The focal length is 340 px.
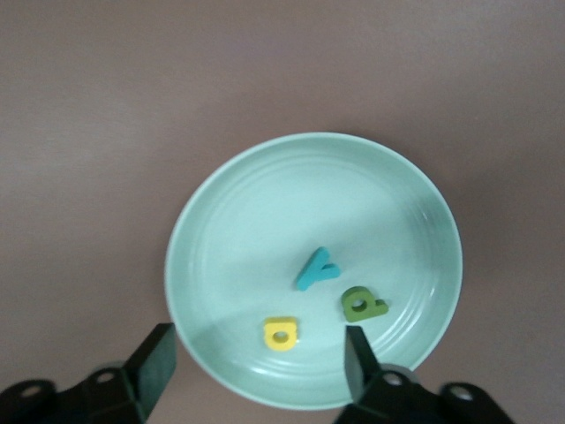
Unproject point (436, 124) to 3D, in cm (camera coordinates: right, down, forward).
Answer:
(10.5, -6.2, 23.4)

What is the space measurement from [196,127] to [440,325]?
219 mm

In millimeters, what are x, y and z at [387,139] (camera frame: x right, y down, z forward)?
(71, -51, 236)

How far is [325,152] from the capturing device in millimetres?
219

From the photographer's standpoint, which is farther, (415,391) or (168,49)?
(168,49)

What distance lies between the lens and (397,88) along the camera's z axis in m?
0.228

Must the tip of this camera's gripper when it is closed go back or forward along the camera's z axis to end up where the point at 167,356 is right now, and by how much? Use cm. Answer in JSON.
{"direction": "back", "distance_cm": 1.8}

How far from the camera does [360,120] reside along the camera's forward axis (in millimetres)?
232

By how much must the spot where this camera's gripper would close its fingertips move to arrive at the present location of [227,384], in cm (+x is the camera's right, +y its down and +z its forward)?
(-3.0, 6.2, 7.7)

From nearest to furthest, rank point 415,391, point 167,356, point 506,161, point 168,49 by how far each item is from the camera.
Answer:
1. point 415,391
2. point 167,356
3. point 168,49
4. point 506,161

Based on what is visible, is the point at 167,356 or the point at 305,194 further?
the point at 305,194

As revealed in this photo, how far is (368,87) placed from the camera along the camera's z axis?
0.227m

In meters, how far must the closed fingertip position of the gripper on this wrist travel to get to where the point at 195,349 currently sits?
0.094

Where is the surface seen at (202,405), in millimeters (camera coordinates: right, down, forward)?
(-67, 157, 277)

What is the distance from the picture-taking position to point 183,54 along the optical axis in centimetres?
21.7

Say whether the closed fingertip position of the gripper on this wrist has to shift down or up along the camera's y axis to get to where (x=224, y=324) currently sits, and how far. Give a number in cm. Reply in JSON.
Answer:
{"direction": "down", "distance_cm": 2.2}

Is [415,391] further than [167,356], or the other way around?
[167,356]

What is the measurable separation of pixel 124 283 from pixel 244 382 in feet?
0.376

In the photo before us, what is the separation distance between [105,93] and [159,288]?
0.140m

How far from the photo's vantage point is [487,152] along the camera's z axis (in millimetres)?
240

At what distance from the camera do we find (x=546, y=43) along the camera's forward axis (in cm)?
22.6

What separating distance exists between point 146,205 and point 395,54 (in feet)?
0.647

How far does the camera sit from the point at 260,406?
0.280 m

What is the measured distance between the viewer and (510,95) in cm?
23.2

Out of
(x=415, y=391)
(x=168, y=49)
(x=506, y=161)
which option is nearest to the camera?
(x=415, y=391)

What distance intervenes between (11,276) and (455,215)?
1.071 ft

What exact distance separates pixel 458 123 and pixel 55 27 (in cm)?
27.0
